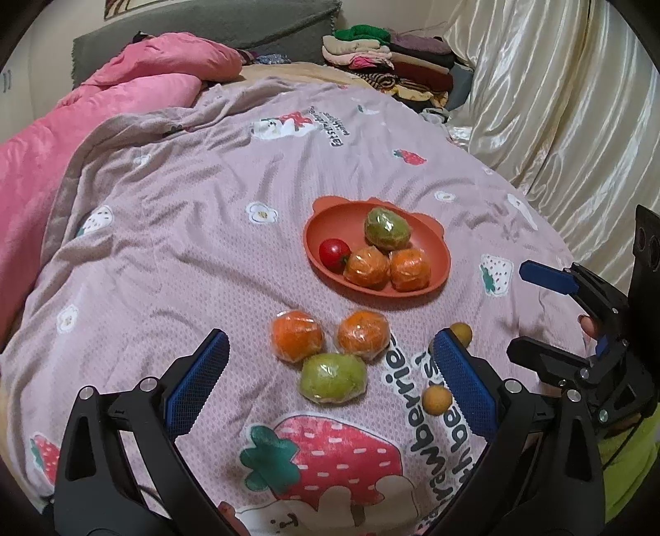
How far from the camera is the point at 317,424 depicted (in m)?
0.16

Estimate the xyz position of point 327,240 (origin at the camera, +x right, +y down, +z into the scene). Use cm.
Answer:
(-0.2, -2.3, 25.0)

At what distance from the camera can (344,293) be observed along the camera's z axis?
234mm

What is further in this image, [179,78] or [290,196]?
[179,78]

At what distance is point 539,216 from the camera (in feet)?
1.37

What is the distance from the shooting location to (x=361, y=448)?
151 mm

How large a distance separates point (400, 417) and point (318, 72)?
1.46 meters

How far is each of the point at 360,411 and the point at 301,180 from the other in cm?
27.7

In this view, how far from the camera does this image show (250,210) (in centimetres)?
26.9

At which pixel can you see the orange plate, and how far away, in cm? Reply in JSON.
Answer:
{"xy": [317, 231], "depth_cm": 26.8}

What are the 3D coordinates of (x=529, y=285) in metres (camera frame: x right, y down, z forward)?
(0.278, 0.029, 0.272)

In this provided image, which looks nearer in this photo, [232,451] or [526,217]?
[232,451]

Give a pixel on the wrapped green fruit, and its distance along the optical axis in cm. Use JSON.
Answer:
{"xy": [333, 377], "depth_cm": 16.1}

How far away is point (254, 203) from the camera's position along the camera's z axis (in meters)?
0.28

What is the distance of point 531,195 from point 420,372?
160.1 cm

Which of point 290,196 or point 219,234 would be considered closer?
point 219,234

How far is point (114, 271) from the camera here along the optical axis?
19.7cm

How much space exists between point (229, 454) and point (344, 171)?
36.4 cm

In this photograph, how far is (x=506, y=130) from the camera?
1071 mm
